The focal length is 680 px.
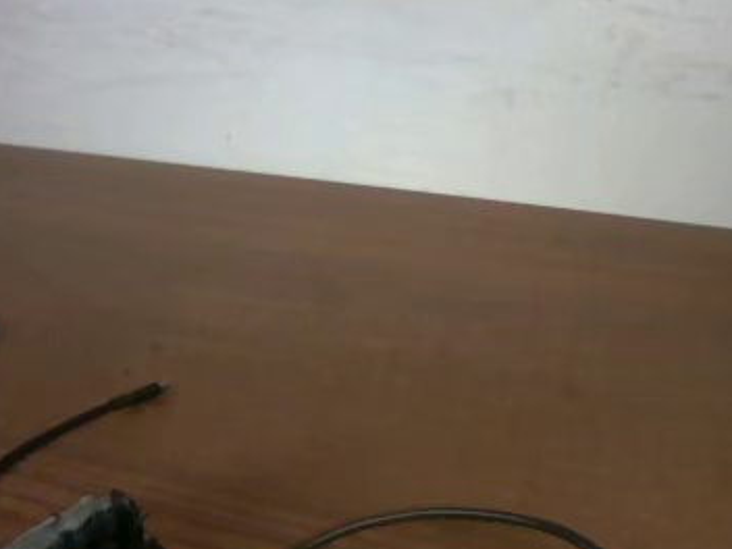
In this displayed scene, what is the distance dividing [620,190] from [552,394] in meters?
0.271

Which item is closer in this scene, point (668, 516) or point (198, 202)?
point (668, 516)

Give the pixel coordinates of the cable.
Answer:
[439, 516]

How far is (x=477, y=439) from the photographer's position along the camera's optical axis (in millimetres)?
348

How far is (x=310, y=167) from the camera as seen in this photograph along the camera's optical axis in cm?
66.5

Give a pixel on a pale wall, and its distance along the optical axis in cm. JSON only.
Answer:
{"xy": [439, 40], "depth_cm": 56.4}

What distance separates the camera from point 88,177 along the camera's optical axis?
694mm

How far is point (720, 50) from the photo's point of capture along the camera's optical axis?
491mm

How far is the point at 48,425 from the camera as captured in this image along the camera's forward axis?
37.8cm

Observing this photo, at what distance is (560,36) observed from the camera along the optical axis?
52.9 cm

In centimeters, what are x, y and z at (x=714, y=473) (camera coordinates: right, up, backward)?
(17.5, -10.0, -31.5)

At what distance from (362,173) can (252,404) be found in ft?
1.050

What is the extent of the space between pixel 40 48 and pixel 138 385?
44.6 cm

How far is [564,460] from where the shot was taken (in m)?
0.331

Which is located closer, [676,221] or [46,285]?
[46,285]

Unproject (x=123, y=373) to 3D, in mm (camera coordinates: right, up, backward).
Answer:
(-138, -58, -416)

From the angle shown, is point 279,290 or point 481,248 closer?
point 279,290

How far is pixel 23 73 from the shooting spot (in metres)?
0.722

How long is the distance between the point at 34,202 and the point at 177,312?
25.4cm
